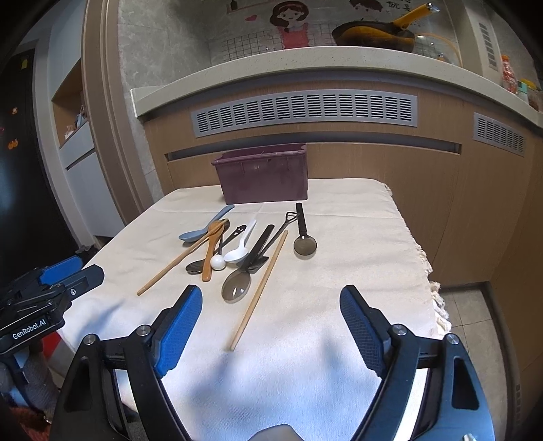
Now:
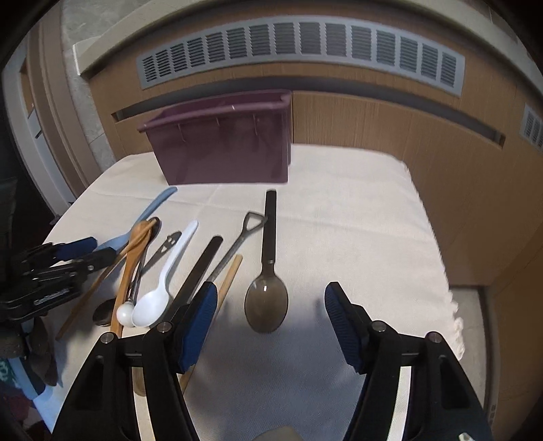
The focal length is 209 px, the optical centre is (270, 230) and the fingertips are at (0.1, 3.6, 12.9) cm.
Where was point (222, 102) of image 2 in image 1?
[262, 151]
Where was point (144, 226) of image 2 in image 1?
[218, 223]
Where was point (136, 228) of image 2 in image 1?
[211, 225]
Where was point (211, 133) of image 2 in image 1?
[260, 169]
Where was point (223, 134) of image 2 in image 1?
[268, 169]
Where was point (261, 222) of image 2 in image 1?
[295, 216]
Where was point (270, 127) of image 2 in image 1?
[297, 164]
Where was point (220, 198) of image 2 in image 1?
[267, 209]
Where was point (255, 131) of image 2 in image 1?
[288, 167]
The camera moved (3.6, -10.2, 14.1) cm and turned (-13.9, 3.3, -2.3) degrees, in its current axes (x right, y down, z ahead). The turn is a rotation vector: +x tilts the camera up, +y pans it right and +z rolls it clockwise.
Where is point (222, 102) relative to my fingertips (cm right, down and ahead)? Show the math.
Same point in image 1: (262, 151)
Lens distortion: too large to triangulate
Estimated depth ~ 24.9 cm
Right of the camera ~ -6.8 cm
Down from the camera ~ -17.9 cm
From the fingertips = (right, down, depth) - fingertips = (-6.8, -17.9, 24.9) - (0.1, 3.6, 12.9) = (-6.9, -21.5, 12.0) cm
Would closing now pinch that exact spot? no
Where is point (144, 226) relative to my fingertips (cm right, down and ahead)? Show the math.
Same point in image 1: (218, 223)
Lens distortion: too large to triangulate
Estimated depth ~ 21.8 cm
Right of the camera ~ -15.1 cm
Down from the camera ~ -0.5 cm
From the fingertips = (right, down, depth) - fingertips = (-15.1, -0.5, 21.8) - (0.1, 3.6, 12.9) = (-15.2, -4.1, 8.9) cm
Would closing now pinch that exact spot? no
